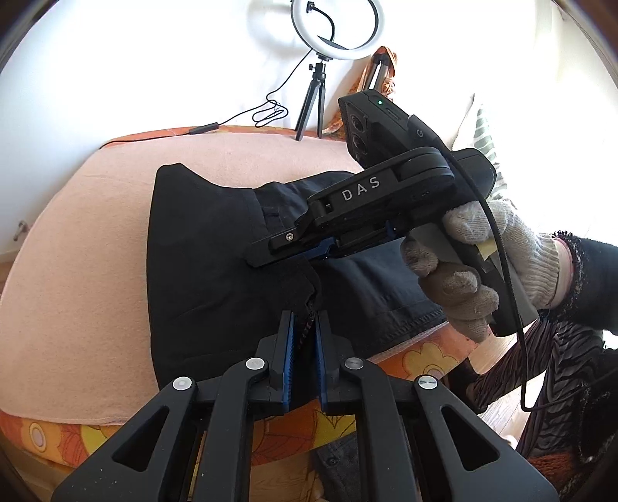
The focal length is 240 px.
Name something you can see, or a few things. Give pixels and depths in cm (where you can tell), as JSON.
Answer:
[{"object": "pink blanket", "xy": [85, 246]}, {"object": "orange flowered sheet", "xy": [421, 355], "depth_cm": 17.8}, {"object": "tripod", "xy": [321, 77], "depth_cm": 44.7}]

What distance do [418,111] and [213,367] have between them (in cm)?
95.4

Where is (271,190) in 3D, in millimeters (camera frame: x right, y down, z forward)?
(-41, -81, 285)

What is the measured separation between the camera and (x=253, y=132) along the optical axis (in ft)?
1.668

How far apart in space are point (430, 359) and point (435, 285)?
8.6 centimetres

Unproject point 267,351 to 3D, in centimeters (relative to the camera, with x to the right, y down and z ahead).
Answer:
(-1.5, 3.8, 8.8)

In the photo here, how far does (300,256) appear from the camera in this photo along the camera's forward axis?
20.1 centimetres

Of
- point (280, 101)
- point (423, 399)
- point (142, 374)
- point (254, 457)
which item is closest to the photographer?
point (423, 399)

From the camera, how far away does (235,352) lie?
0.142m

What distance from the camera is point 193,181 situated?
9.19 inches

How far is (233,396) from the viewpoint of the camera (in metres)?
0.060

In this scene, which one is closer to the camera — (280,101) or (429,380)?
(429,380)

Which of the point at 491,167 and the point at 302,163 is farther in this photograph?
the point at 302,163

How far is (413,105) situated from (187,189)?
82.8cm

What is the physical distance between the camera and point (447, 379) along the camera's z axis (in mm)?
517

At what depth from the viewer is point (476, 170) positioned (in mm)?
114

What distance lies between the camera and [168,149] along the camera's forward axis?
365 mm

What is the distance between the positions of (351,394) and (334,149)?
1.835 feet
